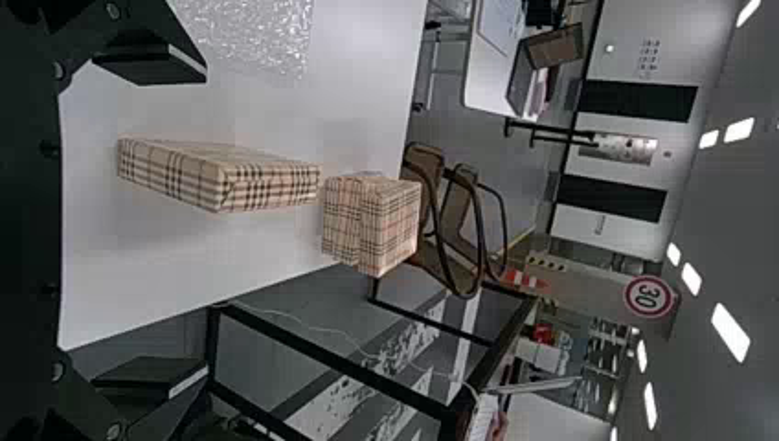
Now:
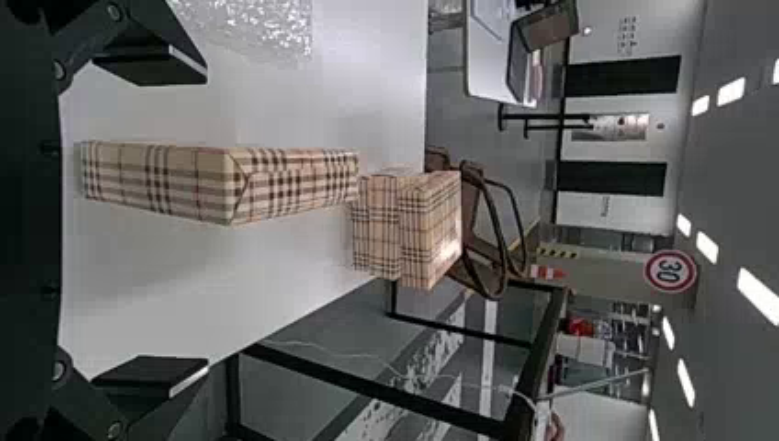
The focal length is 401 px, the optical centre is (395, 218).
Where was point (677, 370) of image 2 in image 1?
[643, 393]
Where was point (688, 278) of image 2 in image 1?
[664, 306]
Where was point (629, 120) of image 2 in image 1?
[637, 143]
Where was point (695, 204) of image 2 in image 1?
[688, 236]
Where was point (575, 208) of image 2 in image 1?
[571, 222]
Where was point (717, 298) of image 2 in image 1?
[690, 329]
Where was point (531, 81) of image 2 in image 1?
[534, 97]
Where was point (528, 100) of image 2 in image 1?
[528, 114]
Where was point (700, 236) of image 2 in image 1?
[687, 267]
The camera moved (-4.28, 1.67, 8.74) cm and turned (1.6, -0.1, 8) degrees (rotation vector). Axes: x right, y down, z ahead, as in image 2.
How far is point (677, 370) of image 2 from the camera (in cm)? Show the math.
Match in image 1: (643, 393)
Lens distortion: small
Without the rotation = (643, 393) rotated by (-1.6, 0.1, -8) degrees = (670, 370)
Parallax in x = 670 - 677 = -7 px, too small to triangulate
Depth by eye ~ 696.1 cm
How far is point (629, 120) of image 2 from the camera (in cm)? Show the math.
Match in image 1: (637, 143)
Lens distortion: small
Without the rotation = (637, 143) rotated by (-1.6, 0.1, -8) degrees = (625, 122)
Parallax in x = 625 - 629 = -4 px, too small to triangulate
Depth by eye ~ 841.4 cm
